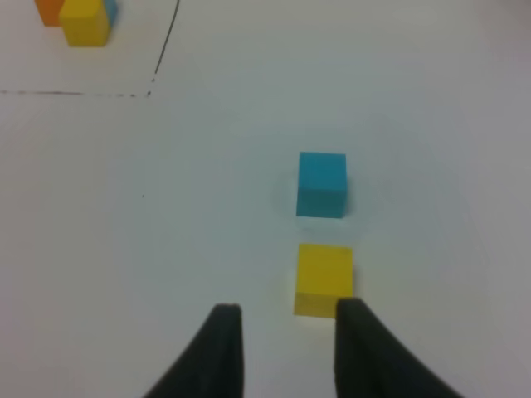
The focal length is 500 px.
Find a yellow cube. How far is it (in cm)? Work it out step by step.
Location: (324, 278)
Edges: (322, 317), (327, 245)
Size in pixels = sqrt((327 - 322)**2 + (317 - 245)**2) = 72 px
Actual size ~ 5.1 cm
Distance from the camera = focal length * actual size / size in pixels = 500 * 5.1 / 72 = 35.4 cm
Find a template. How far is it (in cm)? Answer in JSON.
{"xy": [78, 18], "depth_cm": 53.6}
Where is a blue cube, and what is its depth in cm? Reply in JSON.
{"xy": [323, 184], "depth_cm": 40.3}
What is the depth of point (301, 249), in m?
0.37
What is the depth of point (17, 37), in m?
0.58
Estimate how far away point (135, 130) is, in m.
0.49
